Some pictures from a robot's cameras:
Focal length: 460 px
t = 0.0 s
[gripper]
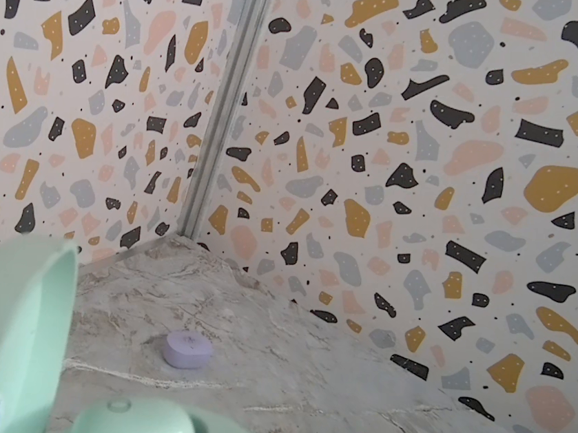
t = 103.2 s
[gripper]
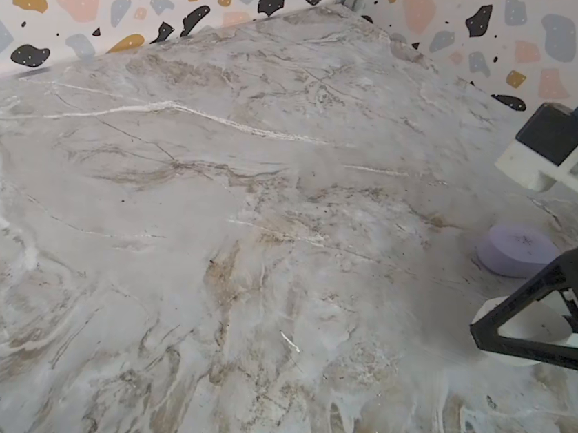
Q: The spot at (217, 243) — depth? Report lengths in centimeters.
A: 40.4 cm.
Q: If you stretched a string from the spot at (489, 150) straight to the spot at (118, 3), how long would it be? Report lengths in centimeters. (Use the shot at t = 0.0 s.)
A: 55.9 cm.
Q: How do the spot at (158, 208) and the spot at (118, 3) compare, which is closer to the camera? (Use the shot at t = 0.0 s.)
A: The spot at (118, 3).
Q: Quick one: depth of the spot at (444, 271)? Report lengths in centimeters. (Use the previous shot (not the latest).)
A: 81.7 cm.
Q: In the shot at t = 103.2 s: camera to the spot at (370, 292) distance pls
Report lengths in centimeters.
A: 42.5 cm.
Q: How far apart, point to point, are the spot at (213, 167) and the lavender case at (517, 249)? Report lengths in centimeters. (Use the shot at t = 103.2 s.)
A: 27.2 cm.
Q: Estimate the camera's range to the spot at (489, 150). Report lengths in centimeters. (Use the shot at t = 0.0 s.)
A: 78.0 cm.
